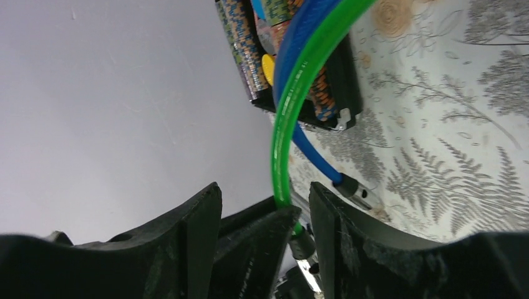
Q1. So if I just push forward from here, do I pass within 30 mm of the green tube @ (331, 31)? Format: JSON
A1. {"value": false}

